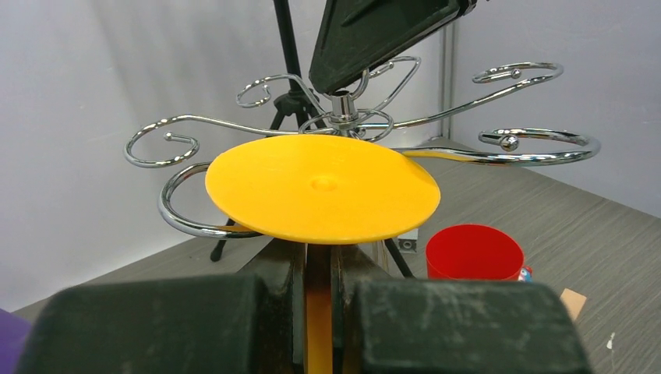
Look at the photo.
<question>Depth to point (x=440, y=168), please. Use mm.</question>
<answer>775 millimetres or so.</answer>
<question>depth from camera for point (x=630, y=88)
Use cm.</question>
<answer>Depth: 55.3 centimetres.</answer>
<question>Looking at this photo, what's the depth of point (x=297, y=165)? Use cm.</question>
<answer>About 12.0 centimetres from the camera.</answer>
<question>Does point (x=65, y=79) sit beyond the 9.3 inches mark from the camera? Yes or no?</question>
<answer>Yes</answer>
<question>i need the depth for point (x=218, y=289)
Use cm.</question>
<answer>Roughly 3.4 centimetres.</answer>
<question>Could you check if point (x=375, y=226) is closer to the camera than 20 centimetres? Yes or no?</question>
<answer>Yes</answer>
